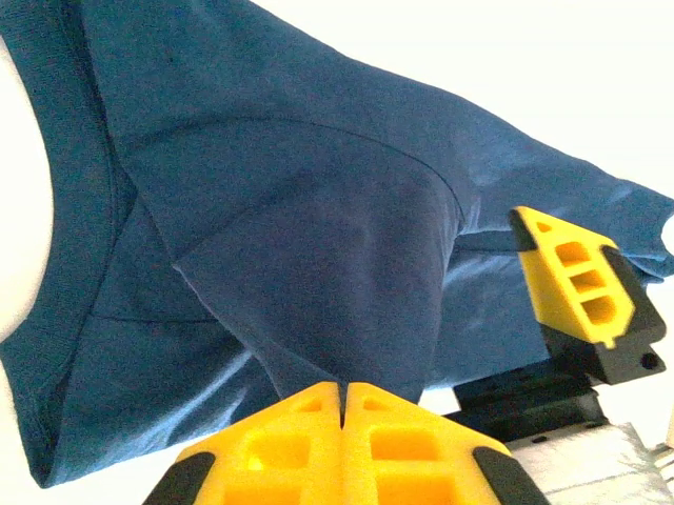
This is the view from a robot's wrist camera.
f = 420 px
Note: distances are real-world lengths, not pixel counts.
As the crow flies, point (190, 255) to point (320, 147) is 0.088 m.
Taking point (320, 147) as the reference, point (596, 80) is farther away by 0.181 m.
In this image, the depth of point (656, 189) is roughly 0.506 m.
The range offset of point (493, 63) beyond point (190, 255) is 0.126 m.
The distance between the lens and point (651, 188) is 0.496 m.
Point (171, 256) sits 0.202 m from the camera.
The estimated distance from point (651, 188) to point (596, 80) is 0.181 m.
